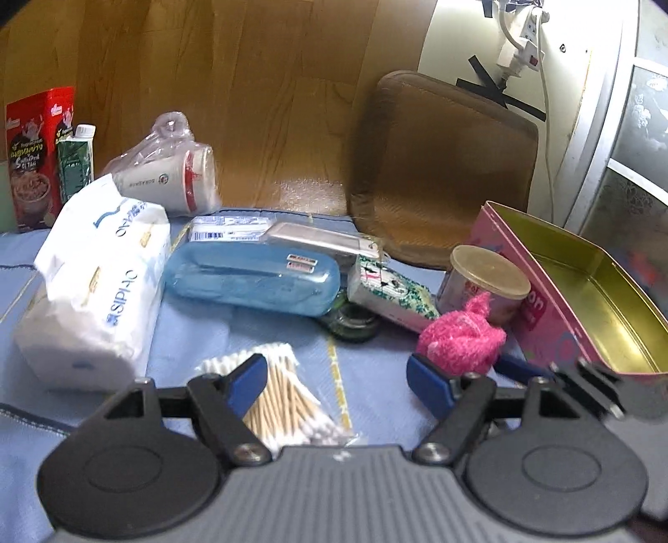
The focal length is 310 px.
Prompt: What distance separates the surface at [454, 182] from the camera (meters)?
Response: 0.467 m.

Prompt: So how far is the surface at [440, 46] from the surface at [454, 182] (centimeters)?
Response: 23.3 cm.

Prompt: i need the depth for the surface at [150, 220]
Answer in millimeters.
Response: 220 mm.

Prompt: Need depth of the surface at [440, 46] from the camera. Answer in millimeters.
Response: 359 mm.

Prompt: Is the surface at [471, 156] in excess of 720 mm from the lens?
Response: No.

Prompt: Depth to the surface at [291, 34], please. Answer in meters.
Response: 0.318 m.

